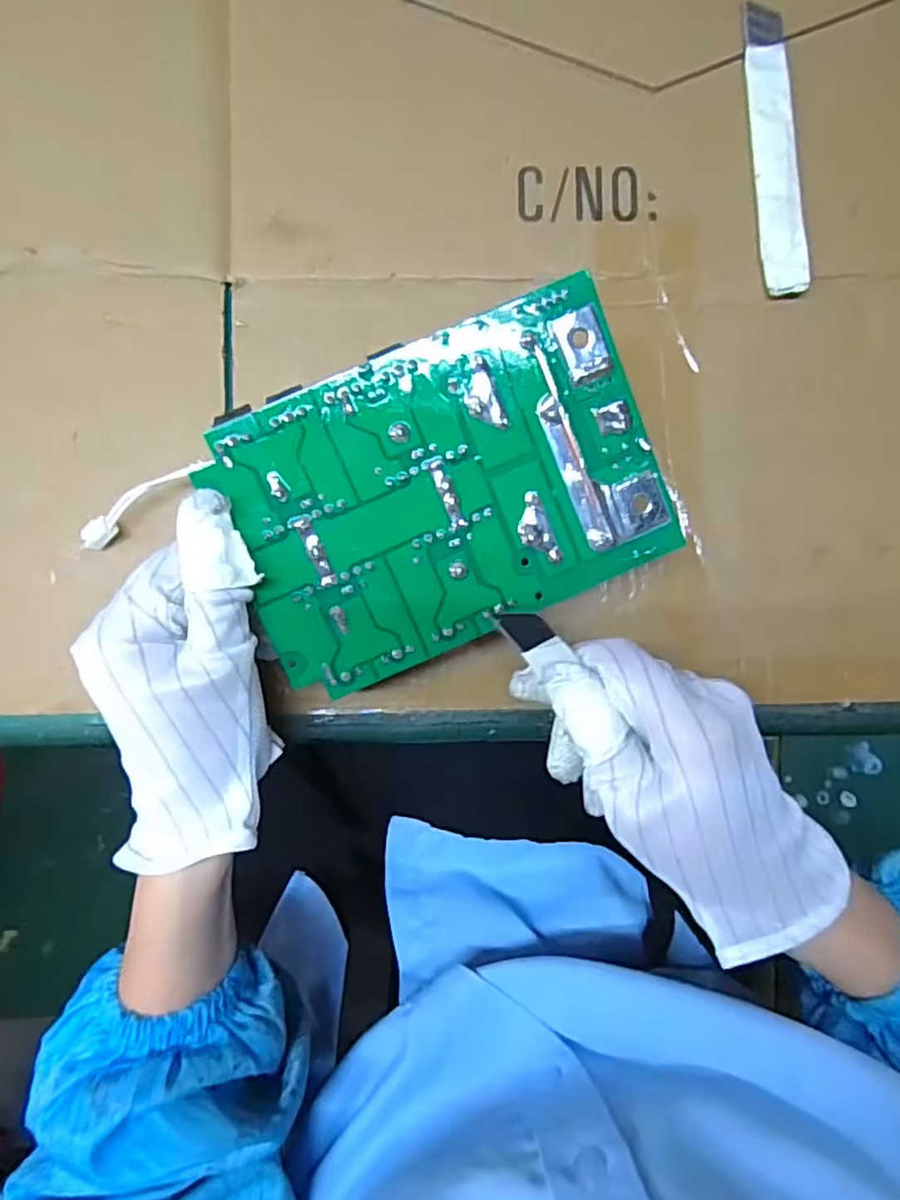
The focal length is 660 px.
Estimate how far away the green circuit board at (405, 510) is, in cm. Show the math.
Opposite edges: (254, 597), (646, 430)
Actual span ≈ 16.4 cm
Span in pixels = √((646 - 254)² + (597 - 430)²) = 426 px
Distance from the camera = focal length · actual span / span in pixels = 660 · 16.4 / 426 = 25.4 cm
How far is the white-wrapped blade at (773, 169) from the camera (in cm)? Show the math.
Opposite edges: (757, 3), (788, 298)
Actual span ≈ 13.8 cm
Span in pixels = √((788 - 757)² + (298 - 3)²) = 297 px
Distance from the camera = focal length · actual span / span in pixels = 660 · 13.8 / 297 = 30.7 cm
